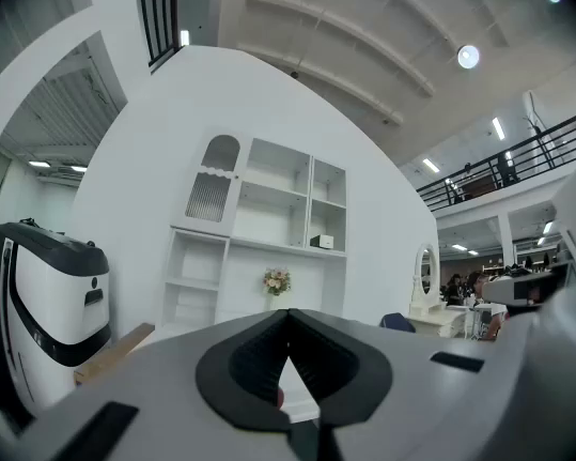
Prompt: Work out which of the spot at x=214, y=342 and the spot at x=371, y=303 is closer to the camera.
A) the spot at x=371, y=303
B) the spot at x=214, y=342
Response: B

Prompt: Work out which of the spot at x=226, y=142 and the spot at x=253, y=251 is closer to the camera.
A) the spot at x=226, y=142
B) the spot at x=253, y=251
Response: A

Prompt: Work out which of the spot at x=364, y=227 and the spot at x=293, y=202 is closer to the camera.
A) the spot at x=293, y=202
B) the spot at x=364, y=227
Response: A

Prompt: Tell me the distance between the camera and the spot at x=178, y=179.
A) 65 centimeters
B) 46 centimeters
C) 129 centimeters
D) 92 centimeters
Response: D

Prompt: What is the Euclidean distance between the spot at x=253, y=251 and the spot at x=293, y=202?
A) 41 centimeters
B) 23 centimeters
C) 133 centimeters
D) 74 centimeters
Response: A

